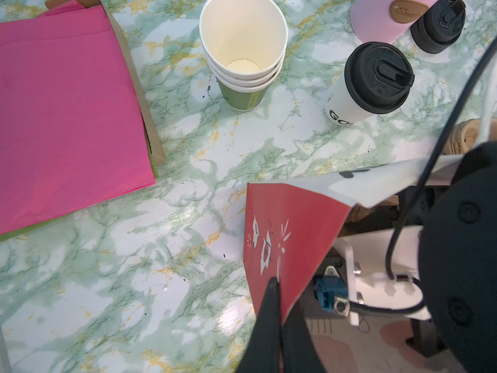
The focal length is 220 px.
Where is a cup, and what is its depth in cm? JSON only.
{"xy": [243, 32], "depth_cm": 27.3}
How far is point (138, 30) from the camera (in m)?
0.340
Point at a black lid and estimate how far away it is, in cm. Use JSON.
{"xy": [377, 72], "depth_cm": 26.8}
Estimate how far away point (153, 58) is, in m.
0.340
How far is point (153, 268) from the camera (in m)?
0.309
